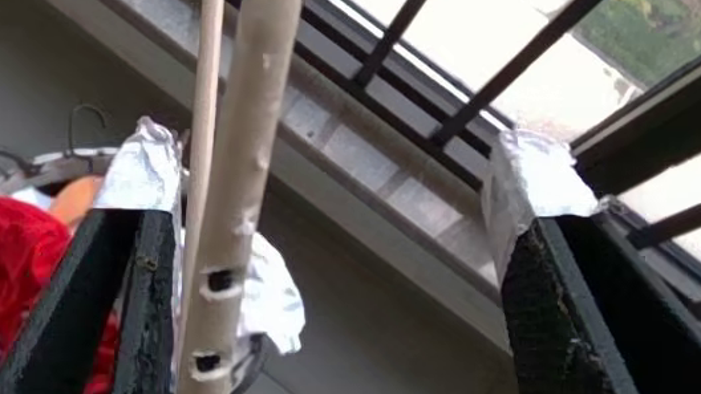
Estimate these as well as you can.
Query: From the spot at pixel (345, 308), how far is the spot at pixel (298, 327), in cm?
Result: around 34.0 cm
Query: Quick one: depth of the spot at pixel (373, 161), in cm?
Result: around 114.2 cm
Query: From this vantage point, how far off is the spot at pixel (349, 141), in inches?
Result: around 45.0 in
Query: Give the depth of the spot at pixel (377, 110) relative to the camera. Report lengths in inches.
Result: around 43.8 in
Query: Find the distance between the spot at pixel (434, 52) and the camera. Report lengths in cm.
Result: around 106.8 cm
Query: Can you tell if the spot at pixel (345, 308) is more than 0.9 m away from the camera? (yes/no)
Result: yes
